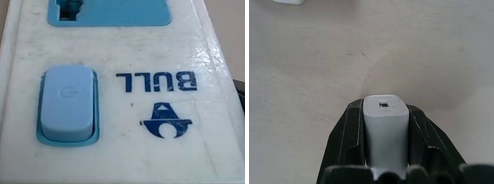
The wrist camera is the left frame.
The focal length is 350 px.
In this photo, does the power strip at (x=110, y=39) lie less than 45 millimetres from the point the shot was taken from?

nope

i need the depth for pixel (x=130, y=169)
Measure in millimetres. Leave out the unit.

69

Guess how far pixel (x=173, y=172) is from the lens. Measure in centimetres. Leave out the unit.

7.0

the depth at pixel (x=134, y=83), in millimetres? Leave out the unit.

81

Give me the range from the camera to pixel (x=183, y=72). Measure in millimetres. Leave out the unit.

84

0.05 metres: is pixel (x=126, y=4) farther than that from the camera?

yep

